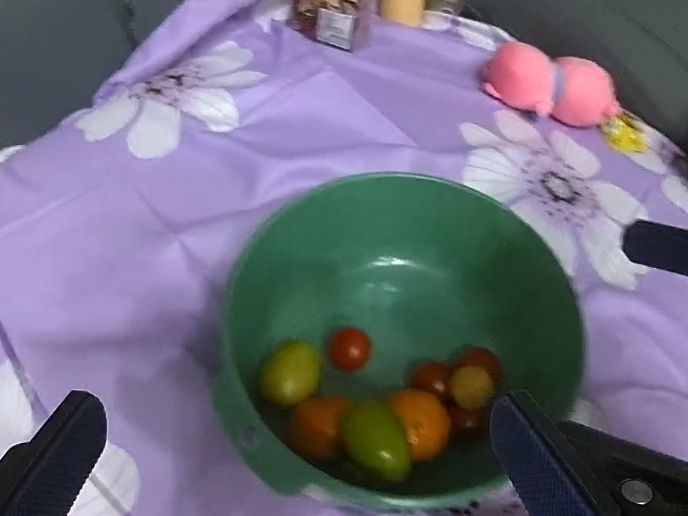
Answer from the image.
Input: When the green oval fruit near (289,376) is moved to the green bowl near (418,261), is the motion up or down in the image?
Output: up
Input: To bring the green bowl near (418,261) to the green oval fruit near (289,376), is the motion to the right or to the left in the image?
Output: left
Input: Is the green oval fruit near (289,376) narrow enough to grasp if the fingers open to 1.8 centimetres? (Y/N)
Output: N
